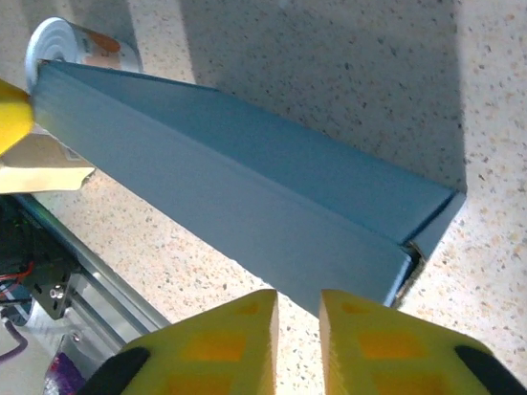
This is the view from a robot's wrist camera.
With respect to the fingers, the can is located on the left.
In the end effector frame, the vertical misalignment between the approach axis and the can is 3 centimeters up.
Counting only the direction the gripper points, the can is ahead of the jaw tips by 25 centimeters.
